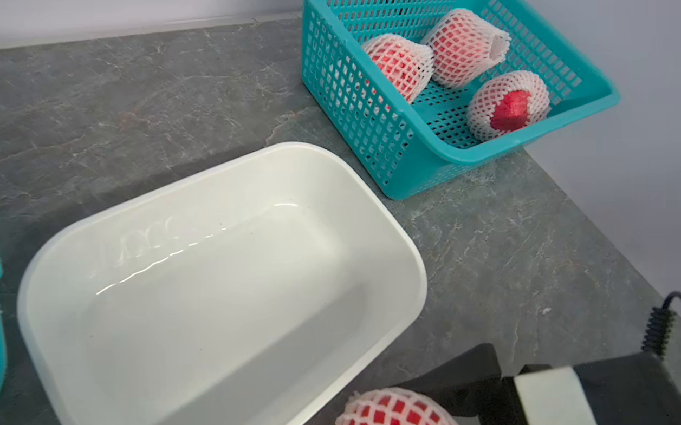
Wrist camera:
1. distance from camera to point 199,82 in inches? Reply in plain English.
Point 199,82 sits 15.5 inches from the camera.
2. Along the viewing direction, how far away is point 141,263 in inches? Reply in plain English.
Along the camera's viewing axis, point 141,263 is 10.1 inches out.
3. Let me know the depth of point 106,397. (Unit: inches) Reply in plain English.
Measured from the camera, point 106,397 is 8.1 inches away.
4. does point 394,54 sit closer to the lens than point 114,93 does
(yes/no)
no
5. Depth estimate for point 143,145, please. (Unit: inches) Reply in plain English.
Point 143,145 sits 12.7 inches from the camera.
